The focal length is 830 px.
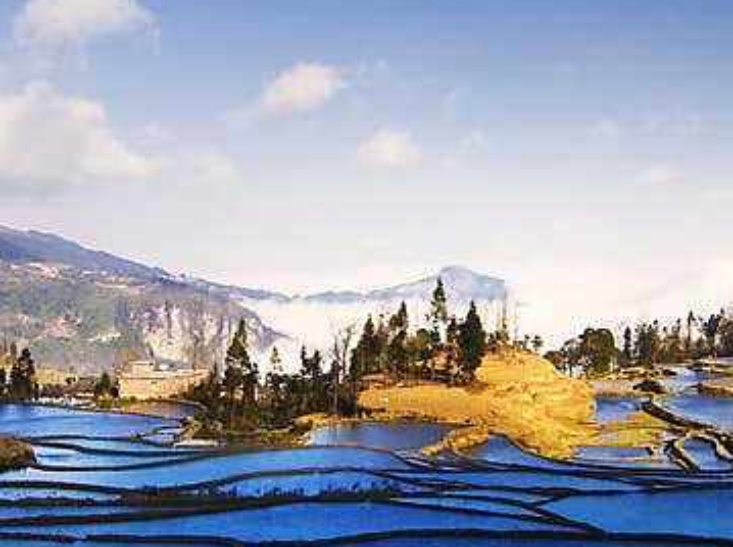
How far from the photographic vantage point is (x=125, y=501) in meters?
21.4

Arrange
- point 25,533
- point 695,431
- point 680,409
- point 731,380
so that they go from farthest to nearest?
point 731,380, point 680,409, point 695,431, point 25,533

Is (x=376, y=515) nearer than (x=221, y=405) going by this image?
Yes

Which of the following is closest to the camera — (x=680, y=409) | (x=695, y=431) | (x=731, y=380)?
(x=695, y=431)

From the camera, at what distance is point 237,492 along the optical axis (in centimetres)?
2262

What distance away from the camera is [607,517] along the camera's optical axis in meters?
19.4

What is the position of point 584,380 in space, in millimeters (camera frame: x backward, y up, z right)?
(-55640, -7513, 15184)

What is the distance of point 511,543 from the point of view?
56.0 ft

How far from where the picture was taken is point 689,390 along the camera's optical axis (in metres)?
49.0

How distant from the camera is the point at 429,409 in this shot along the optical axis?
4180 cm

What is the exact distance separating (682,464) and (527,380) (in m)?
18.0

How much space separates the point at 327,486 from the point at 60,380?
181 ft

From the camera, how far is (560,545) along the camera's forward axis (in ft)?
55.3

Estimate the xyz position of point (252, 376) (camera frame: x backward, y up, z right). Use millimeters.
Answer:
(-45369, -5713, -5944)

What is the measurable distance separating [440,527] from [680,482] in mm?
8846

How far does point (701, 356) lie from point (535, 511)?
203 feet

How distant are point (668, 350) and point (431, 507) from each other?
204ft

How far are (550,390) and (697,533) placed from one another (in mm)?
26066

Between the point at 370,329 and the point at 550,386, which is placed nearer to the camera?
the point at 550,386

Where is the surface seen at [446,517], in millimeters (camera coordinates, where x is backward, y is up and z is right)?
(-19729, -5940, 1994)

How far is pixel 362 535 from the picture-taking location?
17.4 m

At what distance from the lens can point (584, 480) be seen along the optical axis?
25.1 meters

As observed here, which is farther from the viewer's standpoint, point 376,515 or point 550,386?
point 550,386
